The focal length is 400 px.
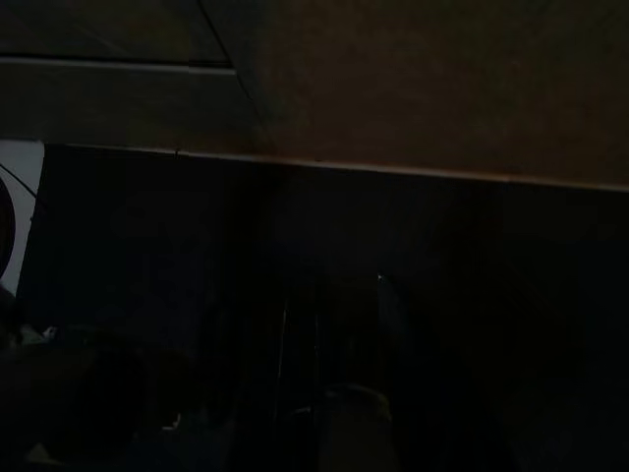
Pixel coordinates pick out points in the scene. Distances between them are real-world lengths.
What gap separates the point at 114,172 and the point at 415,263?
54.2cm

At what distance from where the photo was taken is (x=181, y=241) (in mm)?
673

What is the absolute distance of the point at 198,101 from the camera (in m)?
0.42

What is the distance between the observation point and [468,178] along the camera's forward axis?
0.61 m

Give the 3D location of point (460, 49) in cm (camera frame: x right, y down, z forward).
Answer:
(10.9, -13.3, 28.9)

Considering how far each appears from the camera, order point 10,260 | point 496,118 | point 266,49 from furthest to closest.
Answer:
point 10,260, point 496,118, point 266,49

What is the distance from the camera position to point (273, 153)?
58.0cm

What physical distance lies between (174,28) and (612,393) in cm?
72.1

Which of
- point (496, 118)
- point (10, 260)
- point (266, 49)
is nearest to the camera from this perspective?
point (266, 49)

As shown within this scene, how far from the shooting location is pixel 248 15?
276 millimetres

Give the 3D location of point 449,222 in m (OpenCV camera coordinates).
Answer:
(0.214, -0.011, 0.617)

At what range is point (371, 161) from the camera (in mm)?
566

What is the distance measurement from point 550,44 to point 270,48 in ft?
0.67

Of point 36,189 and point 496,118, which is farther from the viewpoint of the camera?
point 36,189

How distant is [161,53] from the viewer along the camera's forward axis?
33.8cm

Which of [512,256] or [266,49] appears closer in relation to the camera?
[266,49]

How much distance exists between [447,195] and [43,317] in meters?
0.71

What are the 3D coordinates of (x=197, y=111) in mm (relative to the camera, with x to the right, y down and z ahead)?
(-135, -137, 456)

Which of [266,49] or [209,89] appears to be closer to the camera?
[266,49]

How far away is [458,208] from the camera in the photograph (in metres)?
0.62

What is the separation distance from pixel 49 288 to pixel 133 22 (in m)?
0.57

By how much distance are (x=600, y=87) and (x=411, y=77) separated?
0.499ft

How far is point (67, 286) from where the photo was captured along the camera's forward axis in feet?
2.25
